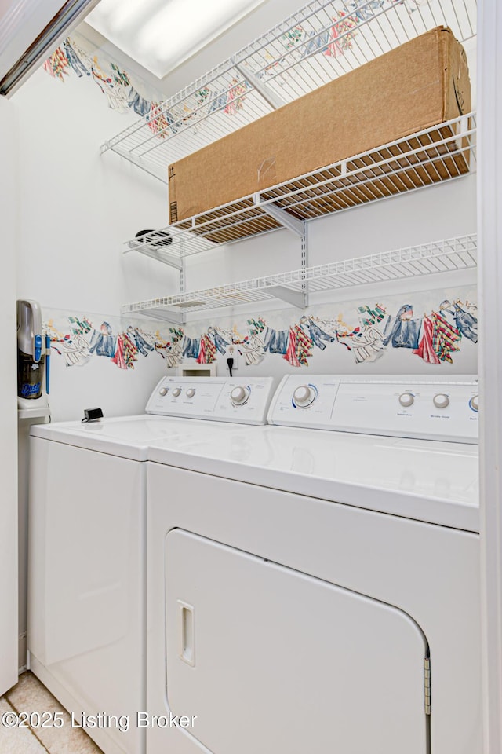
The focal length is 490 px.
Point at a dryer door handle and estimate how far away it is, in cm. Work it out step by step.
Pixel: (186, 632)
Edges: (181, 600), (188, 664)
Apparent span = √((188 - 181)² + (664 - 600)²) = 64 px
Physical span ≈ 13.7 cm
Depth = focal length × physical span / apparent span = 490 × 13.7 / 64 = 104.9 cm
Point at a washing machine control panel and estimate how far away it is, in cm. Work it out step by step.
Pixel: (380, 406)
Edges: (272, 401), (478, 409)
Apparent span = √((478 - 272)² + (409 - 401)²) = 206 px
Physical span ≈ 55.6 cm
Depth = focal length × physical span / apparent span = 490 × 55.6 / 206 = 132.3 cm
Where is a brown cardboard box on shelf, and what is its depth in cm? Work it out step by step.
Pixel: (329, 130)
Edges: (171, 203), (465, 64)
Apparent span = √((465 - 171)² + (203 - 64)²) = 325 px
Physical span ≈ 88.7 cm
Depth = focal length × physical span / apparent span = 490 × 88.7 / 325 = 133.7 cm
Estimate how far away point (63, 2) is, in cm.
115.8
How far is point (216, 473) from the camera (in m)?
0.983
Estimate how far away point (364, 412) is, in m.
1.344
